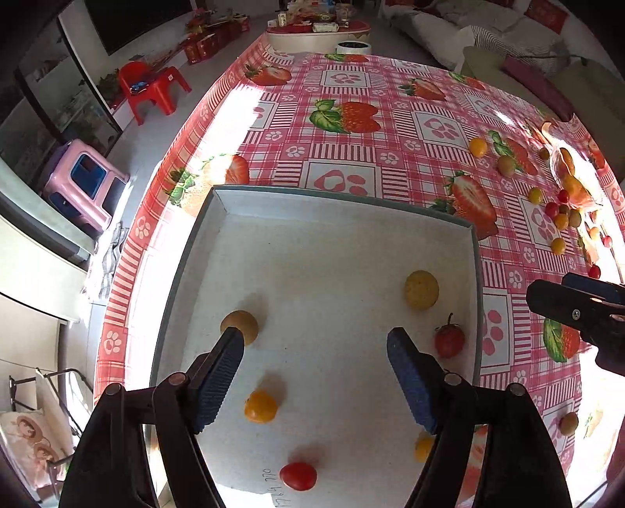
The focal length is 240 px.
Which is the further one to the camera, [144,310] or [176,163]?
[176,163]

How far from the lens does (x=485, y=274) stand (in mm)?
170

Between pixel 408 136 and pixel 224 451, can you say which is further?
pixel 408 136

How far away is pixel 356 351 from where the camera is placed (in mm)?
154

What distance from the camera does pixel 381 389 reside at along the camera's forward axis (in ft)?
0.47

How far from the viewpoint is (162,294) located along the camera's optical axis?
0.17m

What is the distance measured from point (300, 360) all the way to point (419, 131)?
0.28 m

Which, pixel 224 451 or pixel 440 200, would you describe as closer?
pixel 224 451

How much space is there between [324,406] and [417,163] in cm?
23.7

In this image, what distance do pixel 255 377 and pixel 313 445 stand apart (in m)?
0.06

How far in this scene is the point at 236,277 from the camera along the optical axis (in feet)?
0.58

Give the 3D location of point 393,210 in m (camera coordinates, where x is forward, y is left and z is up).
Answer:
(0.164, -0.057, 0.041)

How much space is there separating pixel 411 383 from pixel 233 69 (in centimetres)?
37.8

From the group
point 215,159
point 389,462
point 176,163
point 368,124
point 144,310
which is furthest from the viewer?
point 368,124

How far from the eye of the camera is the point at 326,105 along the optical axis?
26.1 cm

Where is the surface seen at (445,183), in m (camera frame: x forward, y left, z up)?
(0.207, -0.131, 0.084)

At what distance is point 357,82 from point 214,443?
458 mm

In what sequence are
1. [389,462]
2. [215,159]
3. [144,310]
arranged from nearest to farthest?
1. [389,462]
2. [144,310]
3. [215,159]

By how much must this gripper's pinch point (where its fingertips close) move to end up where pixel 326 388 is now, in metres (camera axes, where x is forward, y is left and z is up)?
(0.015, -0.008, -0.046)

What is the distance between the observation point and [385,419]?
0.14 metres

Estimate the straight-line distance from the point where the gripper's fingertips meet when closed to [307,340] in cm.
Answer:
3.2

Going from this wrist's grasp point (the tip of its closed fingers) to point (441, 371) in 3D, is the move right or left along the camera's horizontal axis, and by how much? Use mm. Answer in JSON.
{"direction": "right", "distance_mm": 47}

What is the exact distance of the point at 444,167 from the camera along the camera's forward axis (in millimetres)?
215

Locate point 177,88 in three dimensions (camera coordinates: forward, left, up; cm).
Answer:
(141.1, 119.4, 155.6)

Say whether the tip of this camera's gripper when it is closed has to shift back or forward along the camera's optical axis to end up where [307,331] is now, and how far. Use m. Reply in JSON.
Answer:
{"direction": "forward", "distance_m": 0.030}

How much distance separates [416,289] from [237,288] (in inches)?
5.04

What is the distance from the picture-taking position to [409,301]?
153 mm
